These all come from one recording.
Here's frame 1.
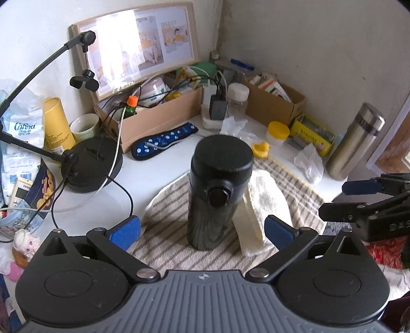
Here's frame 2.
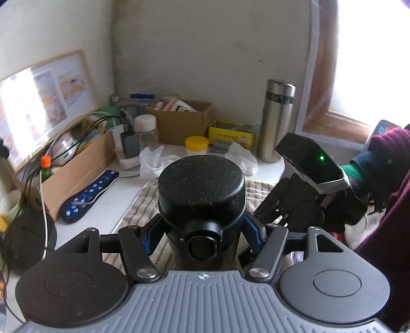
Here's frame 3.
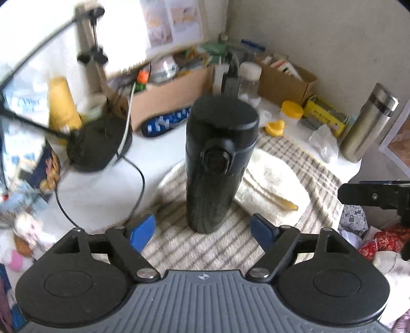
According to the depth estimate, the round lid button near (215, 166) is 157 mm from the camera.
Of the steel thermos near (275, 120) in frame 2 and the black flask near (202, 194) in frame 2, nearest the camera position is the black flask.
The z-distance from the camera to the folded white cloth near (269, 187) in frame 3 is 304 mm.
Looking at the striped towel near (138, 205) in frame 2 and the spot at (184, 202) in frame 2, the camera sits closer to the spot at (184, 202) in frame 2.
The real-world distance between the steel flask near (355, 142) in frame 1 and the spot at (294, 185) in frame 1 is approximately 210 mm.
